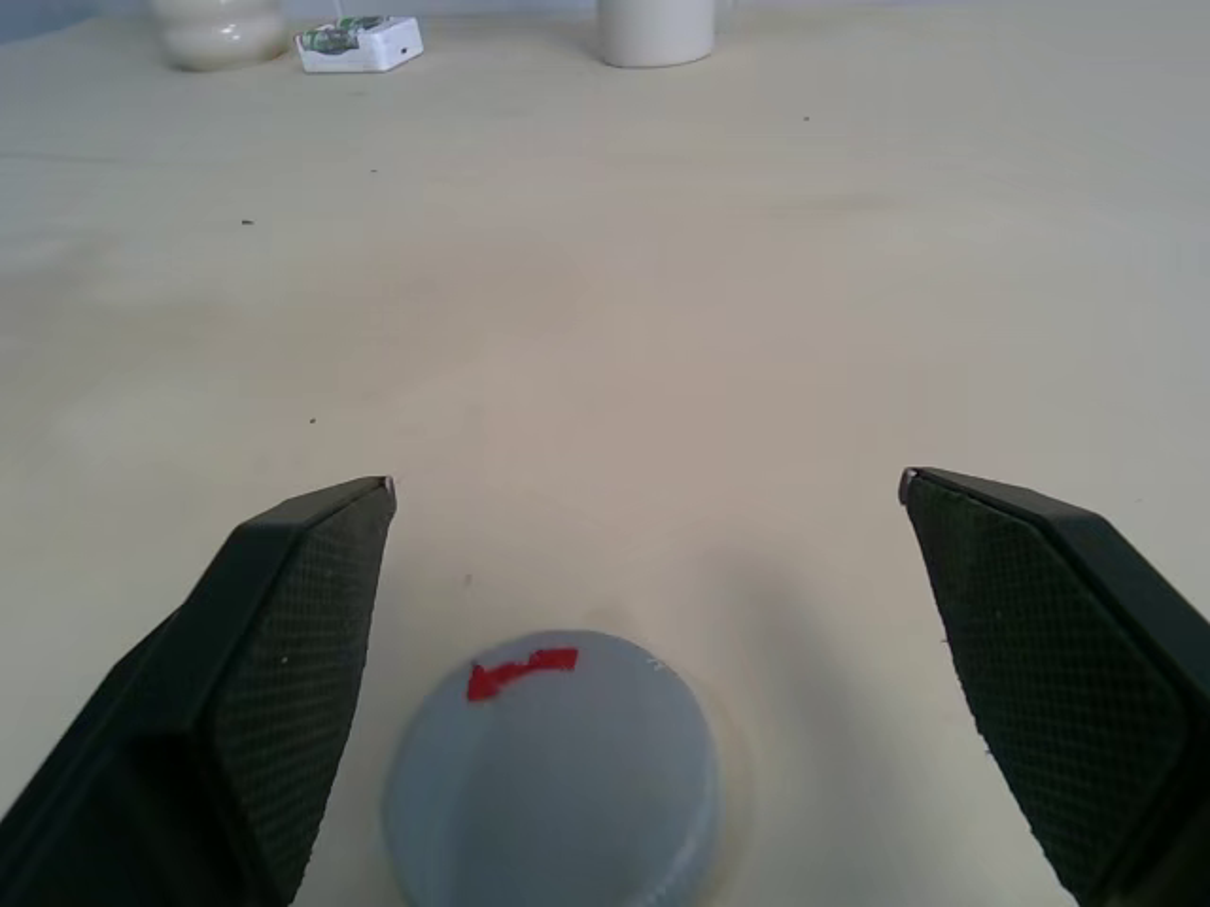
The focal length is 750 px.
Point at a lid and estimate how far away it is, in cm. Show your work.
Position in the image: (553, 764)
Endpoints: (390, 768), (717, 768)
Size in pixels = 717 - 390 = 327 px
Real size ≈ 4.9 cm
Depth = focal length · real size / size in pixels = 750 · 4.9 / 327 = 11.2 cm
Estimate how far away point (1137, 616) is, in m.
0.06
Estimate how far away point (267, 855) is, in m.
0.06
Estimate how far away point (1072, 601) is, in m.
0.07
